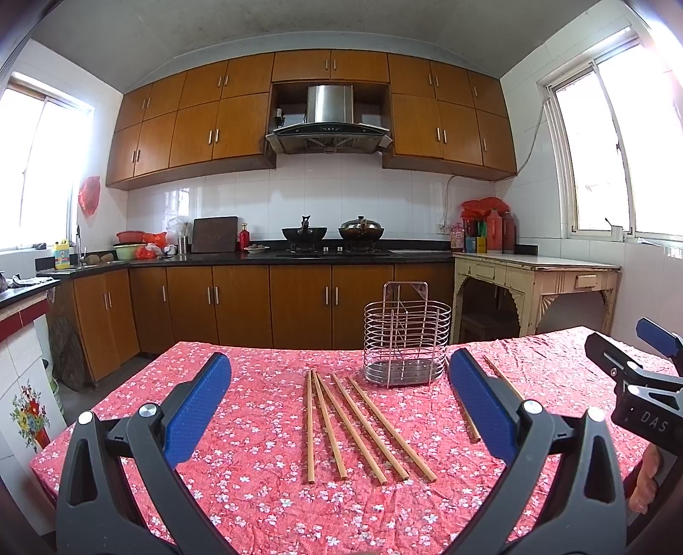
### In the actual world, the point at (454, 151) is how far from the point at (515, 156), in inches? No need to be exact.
They're about 24 in apart.

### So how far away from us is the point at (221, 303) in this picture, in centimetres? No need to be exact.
Estimated at 151 cm.

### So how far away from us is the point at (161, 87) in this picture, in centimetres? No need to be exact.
Roughly 143 cm.

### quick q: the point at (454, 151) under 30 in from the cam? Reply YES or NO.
NO

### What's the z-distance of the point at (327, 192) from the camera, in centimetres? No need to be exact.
The point at (327, 192) sits about 200 cm away.

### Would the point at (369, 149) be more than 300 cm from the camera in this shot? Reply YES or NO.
NO

